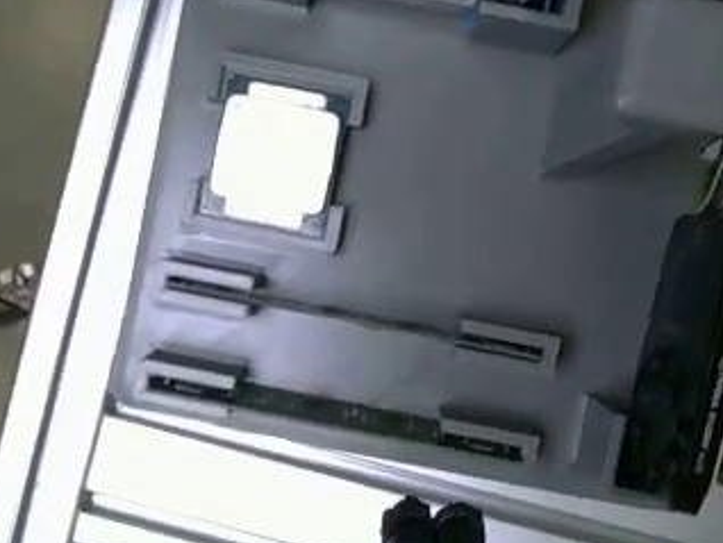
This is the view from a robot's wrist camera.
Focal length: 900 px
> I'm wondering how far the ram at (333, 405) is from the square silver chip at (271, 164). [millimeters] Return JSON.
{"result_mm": 91}
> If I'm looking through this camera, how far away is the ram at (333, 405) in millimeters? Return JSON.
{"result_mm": 332}
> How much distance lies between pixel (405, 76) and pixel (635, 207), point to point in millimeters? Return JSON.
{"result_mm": 98}
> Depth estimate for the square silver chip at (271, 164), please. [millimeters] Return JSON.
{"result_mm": 322}
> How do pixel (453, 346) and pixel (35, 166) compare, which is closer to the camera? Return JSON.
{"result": "pixel (453, 346)"}
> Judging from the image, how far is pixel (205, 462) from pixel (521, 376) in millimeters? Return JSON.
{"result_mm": 126}
